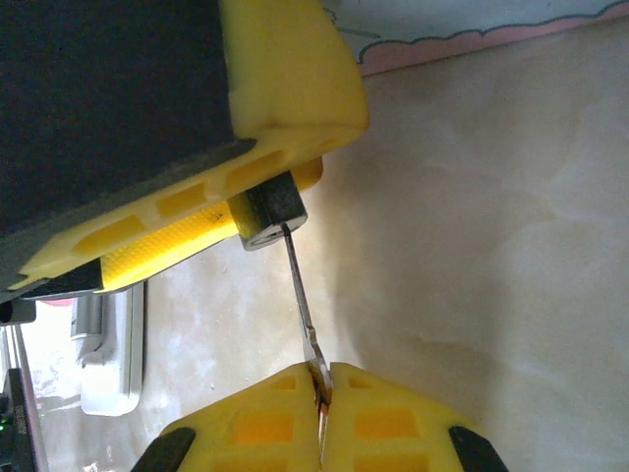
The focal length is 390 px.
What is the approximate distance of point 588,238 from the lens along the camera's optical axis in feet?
0.218

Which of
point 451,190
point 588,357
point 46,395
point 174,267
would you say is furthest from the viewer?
point 46,395

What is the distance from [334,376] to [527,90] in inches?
2.80

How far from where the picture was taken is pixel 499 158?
79 millimetres

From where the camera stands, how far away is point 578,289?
0.219ft

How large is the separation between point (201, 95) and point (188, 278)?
138mm

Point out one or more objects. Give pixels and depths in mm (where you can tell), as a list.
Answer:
- thin metal key [300, 294]
- padlock [267, 211]: 71 mm

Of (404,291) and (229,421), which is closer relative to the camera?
(229,421)

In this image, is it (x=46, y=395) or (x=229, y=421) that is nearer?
(x=229, y=421)

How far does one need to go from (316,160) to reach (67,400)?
0.302 m

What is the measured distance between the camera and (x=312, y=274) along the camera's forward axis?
11.5 centimetres

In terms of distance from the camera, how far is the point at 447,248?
0.279ft

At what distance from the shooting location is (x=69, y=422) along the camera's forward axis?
10.83 inches

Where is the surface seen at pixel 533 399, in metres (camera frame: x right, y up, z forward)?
(0.040, -0.029, 0.069)

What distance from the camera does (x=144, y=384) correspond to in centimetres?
19.0

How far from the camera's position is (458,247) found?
0.274ft

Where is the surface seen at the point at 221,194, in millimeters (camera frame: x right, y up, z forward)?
(-15, 7, 63)

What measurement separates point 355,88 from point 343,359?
68mm
